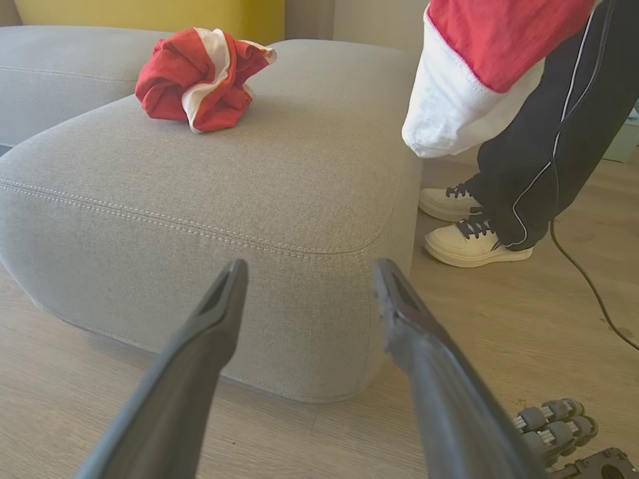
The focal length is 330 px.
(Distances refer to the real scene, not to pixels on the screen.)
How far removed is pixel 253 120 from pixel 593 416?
736mm

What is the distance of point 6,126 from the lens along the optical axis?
33.70 inches

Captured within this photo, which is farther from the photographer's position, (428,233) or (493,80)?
(428,233)

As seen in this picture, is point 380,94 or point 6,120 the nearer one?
point 380,94

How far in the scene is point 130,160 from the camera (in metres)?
0.376

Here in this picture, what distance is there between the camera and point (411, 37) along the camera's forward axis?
4.538 ft

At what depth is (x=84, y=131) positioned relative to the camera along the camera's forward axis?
1.407ft

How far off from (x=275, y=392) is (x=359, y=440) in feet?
0.562

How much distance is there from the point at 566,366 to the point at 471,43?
26.86 inches

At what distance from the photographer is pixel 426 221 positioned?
98.5 cm

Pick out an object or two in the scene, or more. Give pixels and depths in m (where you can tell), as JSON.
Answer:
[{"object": "person", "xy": [562, 133], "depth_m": 0.548}, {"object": "dark cable", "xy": [614, 329]}]

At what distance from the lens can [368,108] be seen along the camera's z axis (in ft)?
1.723

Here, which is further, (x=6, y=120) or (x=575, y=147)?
(x=6, y=120)

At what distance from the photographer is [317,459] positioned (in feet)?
1.551

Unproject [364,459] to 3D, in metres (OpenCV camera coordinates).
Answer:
(0.065, 0.319, 0.475)

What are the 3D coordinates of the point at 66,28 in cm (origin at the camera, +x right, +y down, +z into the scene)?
(-85.1, -70.8, 103.3)

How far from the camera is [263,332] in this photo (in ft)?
1.147

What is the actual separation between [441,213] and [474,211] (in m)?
0.128
